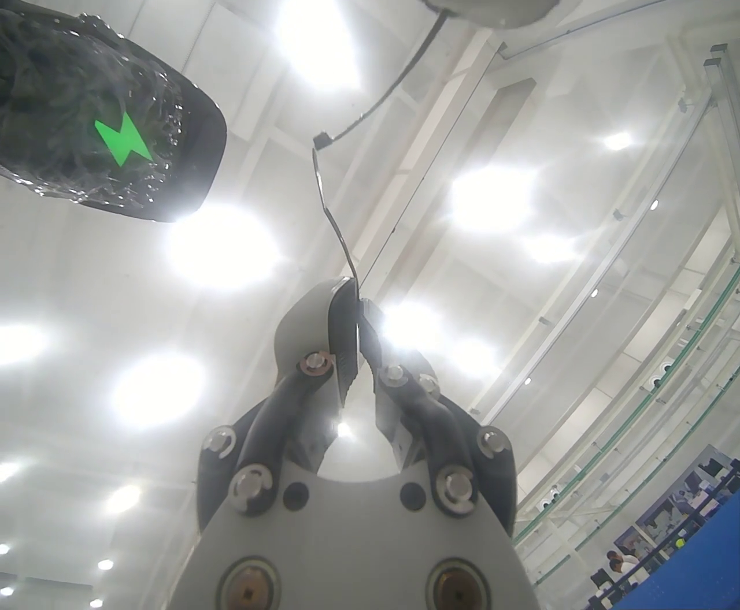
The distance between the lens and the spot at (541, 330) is 382cm.
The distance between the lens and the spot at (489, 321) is 413cm.
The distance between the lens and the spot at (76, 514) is 346cm.
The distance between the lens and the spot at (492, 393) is 405cm.
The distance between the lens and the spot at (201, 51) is 290cm.
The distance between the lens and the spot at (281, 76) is 336cm.
